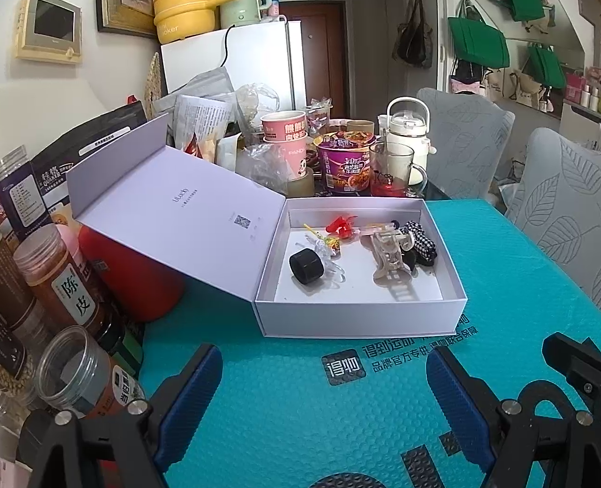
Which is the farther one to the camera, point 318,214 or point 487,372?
point 318,214

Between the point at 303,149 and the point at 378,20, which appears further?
the point at 378,20

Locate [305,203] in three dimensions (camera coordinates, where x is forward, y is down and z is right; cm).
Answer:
(45.9, -6.4, 0.7)

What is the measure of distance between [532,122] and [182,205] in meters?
2.319

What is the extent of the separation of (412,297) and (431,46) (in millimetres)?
2087

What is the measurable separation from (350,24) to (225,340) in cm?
398.8

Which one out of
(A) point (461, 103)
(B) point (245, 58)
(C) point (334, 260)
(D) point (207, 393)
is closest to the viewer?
(D) point (207, 393)

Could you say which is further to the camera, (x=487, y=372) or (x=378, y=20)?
(x=378, y=20)

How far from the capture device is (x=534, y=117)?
1446 millimetres

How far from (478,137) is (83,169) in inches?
35.02

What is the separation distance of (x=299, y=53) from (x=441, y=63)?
1.223 metres

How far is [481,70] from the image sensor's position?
1413 millimetres

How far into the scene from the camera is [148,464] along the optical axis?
4.7cm

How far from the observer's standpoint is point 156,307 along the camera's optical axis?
344 millimetres

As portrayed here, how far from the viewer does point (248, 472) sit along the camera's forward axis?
19.2cm

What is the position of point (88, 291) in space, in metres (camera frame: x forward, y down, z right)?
(0.242, 0.044, -0.224)

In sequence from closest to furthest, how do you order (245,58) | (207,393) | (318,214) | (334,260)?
1. (207,393)
2. (334,260)
3. (318,214)
4. (245,58)

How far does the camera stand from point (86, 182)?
9.73 inches

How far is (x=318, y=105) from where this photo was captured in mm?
815

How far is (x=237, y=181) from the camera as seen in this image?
0.426 meters

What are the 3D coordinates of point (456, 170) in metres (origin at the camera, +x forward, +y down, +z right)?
(0.766, -0.232, 0.464)

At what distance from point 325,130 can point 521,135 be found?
1773 millimetres

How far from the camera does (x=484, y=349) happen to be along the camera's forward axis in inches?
10.25
